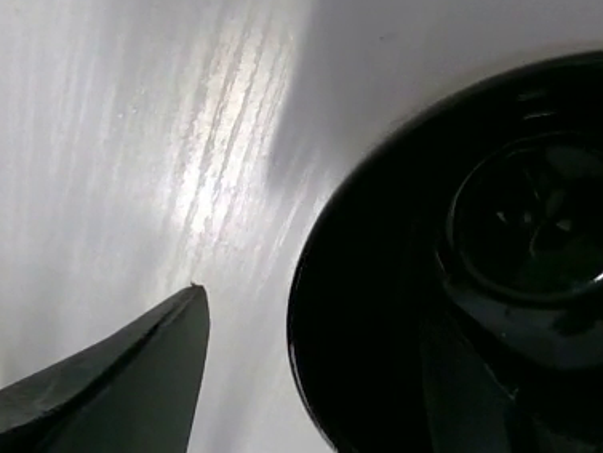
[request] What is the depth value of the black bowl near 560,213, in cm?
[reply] Roughly 14.8 centimeters.
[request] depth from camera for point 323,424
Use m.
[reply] Somewhere near 0.130 meters.
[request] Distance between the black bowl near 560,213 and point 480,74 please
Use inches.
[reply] Around 1.5 inches, point to point.
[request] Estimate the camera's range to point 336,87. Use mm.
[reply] Depth: 154 millimeters.
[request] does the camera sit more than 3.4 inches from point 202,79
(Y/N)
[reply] Y
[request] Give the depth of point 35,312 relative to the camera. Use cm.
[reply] Roughly 21.1 centimeters from the viewpoint.
